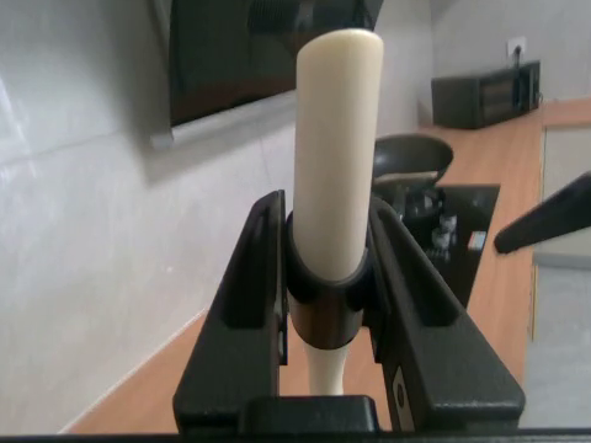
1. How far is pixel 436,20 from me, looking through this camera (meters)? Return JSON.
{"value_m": 1.768}
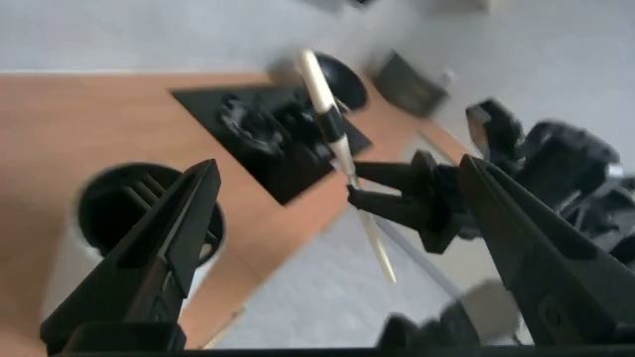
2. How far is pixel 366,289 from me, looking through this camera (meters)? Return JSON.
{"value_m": 1.835}
